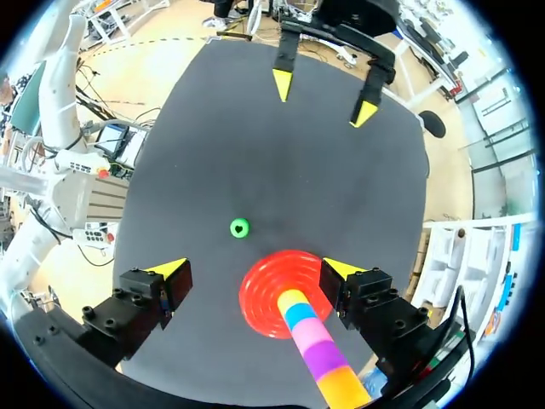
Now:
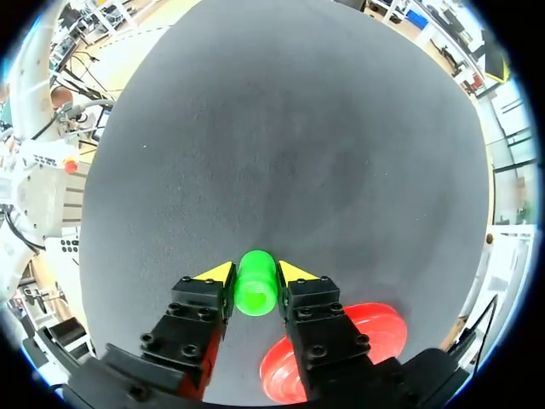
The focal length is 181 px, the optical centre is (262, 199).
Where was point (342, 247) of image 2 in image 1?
[279, 218]
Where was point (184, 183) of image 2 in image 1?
[203, 188]
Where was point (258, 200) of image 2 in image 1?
[238, 195]
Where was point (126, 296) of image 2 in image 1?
[160, 255]
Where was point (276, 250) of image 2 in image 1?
[247, 218]
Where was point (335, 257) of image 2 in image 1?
[275, 223]
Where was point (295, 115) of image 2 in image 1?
[256, 155]
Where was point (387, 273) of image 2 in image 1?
[309, 235]
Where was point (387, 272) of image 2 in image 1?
[308, 233]
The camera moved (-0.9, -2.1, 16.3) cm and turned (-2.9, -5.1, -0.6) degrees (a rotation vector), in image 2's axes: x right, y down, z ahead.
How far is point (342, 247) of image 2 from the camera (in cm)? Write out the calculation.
Match in image 1: (279, 218)
Lens distortion: too large to triangulate
Depth ~ 12.9 cm
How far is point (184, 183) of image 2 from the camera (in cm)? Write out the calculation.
Match in image 1: (203, 188)
Lens distortion: too large to triangulate
Depth ~ 13.7 cm
